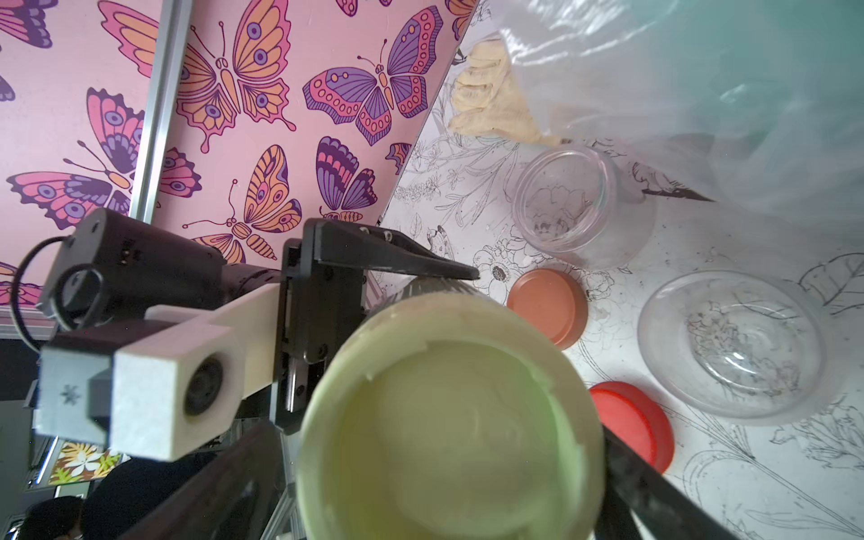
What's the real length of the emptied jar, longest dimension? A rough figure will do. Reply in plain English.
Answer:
Around 13 centimeters long.
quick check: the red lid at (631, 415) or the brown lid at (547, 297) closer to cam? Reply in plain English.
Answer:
the red lid
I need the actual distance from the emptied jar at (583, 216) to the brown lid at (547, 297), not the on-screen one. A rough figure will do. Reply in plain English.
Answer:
I get 12 centimeters.
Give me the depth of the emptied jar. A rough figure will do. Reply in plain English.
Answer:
22 centimeters, roughly.
